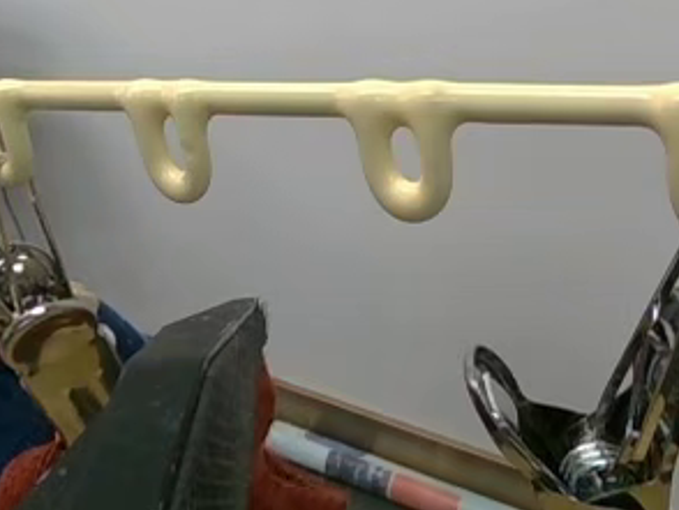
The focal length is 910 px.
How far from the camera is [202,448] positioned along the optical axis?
75 mm

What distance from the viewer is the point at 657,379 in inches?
3.90

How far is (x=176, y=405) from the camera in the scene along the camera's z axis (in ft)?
0.253

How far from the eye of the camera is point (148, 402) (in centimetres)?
7.9

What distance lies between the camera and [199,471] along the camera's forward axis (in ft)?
0.242

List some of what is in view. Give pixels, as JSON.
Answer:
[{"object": "bare metal clip", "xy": [599, 471]}]
